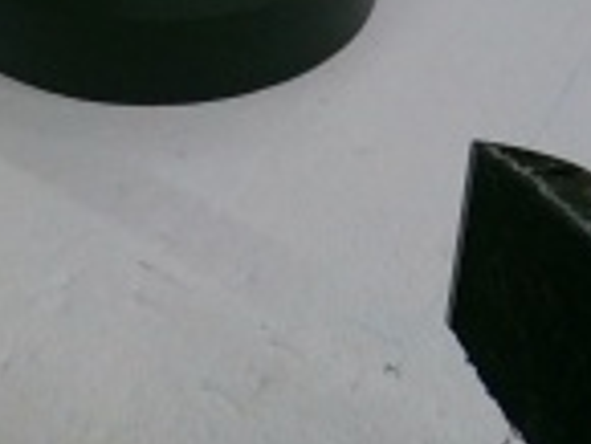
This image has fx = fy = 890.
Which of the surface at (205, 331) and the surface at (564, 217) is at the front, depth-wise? the surface at (564, 217)
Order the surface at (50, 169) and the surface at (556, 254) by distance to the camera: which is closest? the surface at (556, 254)
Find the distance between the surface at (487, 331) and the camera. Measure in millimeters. 112 mm
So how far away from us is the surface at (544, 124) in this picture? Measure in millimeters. 269 mm
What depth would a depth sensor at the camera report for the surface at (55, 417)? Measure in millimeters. 183 mm
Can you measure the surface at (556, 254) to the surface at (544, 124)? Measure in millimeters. 181 mm
